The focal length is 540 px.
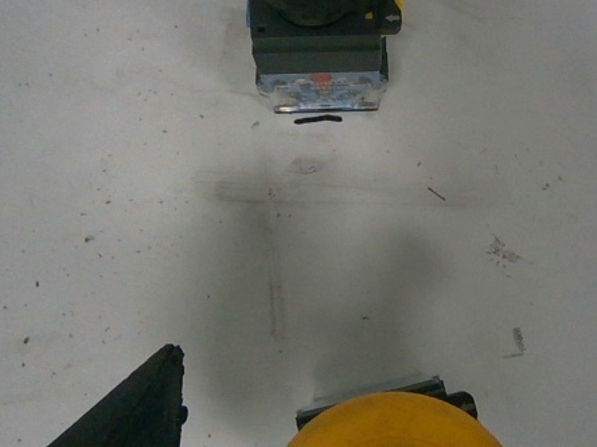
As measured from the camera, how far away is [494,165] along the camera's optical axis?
0.153m

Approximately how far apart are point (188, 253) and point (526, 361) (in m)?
0.099

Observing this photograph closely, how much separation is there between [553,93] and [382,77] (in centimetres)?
5.6

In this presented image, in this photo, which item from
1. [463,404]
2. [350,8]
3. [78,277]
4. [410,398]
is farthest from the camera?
[78,277]

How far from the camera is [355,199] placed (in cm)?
15.6

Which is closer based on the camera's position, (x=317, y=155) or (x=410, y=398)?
(x=410, y=398)

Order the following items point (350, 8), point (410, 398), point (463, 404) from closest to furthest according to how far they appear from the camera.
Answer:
point (410, 398) → point (350, 8) → point (463, 404)

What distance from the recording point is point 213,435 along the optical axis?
14.6cm

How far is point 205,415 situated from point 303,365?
0.030 m

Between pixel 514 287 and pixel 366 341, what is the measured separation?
0.044 metres

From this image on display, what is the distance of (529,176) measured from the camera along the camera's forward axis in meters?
0.151

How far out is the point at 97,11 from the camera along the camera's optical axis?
0.178 meters

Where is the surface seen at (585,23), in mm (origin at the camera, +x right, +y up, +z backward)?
(90, 63, -160)

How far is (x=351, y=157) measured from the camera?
0.159m

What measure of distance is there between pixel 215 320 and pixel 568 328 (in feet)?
0.321

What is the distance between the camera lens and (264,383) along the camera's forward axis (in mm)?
147

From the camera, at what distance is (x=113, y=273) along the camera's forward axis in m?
0.159

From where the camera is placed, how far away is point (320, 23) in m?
0.124

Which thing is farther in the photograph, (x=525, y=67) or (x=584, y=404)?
(x=525, y=67)

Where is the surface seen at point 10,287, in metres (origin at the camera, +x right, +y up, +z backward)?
(-0.083, -0.019, -0.162)

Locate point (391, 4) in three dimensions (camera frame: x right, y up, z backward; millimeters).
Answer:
(22, 51, -123)

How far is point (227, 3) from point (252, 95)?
1.32 inches
